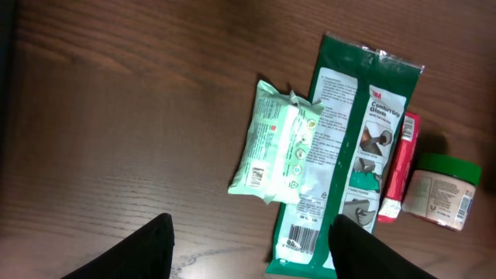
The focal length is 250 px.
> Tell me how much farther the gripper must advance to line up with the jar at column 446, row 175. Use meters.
0.182 meters.
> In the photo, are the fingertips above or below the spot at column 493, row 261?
Above.
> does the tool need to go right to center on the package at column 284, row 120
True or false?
True.
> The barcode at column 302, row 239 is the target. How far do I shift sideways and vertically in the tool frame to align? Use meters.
0.064 meters right; 0.172 meters down.
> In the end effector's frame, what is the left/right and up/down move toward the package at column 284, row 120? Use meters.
0.038 meters right; 0.030 meters down.
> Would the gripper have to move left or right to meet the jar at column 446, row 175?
Right.
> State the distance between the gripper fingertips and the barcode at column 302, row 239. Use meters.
0.237 meters.
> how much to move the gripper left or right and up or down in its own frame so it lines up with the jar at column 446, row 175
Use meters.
0.238 meters right; 0.099 meters down.
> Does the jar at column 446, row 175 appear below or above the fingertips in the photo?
Above.
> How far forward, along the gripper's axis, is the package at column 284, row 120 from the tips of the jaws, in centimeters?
18.7 centimeters.
